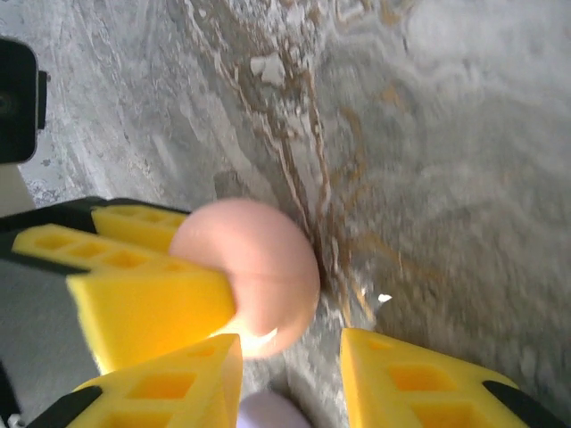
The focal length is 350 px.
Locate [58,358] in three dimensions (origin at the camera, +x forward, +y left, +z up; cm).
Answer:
(9.2, 6.1, -3.8)

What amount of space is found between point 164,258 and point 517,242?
85mm

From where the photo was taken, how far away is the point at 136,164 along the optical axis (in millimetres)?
222

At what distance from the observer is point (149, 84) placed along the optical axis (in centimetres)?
17.4

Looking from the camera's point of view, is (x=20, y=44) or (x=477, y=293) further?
(x=20, y=44)

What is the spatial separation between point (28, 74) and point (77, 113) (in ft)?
0.797

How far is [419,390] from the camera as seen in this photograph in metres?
0.072

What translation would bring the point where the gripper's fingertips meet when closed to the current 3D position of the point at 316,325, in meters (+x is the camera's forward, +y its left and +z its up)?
(0.021, -0.009, -0.001)

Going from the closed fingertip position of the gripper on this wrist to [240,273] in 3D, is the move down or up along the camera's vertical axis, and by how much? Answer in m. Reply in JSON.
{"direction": "up", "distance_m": 0.019}

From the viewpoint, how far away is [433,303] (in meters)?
0.078

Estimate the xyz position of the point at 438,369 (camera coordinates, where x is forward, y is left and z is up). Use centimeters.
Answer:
(6.8, -3.0, -3.1)

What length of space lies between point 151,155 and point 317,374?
0.146 m

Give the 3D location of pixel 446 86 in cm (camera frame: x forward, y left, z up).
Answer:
(6.4, -3.0, 2.4)

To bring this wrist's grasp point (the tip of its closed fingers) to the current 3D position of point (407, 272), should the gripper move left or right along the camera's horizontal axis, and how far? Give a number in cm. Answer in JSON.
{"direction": "right", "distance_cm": 2.7}

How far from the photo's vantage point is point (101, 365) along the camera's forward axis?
0.285 ft

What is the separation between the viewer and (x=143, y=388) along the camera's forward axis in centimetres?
6.8

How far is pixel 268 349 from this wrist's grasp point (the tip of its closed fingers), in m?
0.013

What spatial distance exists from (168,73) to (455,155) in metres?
0.133

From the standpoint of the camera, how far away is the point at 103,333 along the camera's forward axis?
0.085 m

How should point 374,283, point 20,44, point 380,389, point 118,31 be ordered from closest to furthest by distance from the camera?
1. point 380,389
2. point 374,283
3. point 20,44
4. point 118,31

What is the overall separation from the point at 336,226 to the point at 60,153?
0.523m

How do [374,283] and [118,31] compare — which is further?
[118,31]

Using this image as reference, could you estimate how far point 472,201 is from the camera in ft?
0.215

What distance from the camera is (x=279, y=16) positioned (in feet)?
0.304

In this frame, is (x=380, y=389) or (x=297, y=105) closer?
(x=380, y=389)

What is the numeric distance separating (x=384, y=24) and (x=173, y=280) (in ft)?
0.250

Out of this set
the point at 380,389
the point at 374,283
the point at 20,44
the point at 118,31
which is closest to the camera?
the point at 380,389
